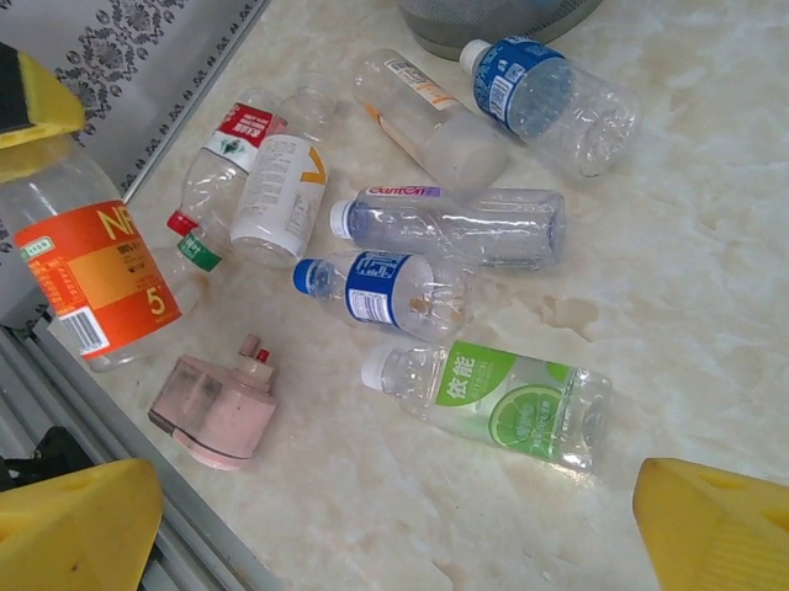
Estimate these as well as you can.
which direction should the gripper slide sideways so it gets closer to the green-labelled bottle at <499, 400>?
right

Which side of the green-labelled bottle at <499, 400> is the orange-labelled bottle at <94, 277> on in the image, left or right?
left

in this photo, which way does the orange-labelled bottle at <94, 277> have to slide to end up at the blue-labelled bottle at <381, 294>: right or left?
right

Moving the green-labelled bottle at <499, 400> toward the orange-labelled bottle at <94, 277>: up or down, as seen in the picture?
up

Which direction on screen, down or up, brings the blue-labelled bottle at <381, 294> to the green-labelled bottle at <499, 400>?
down

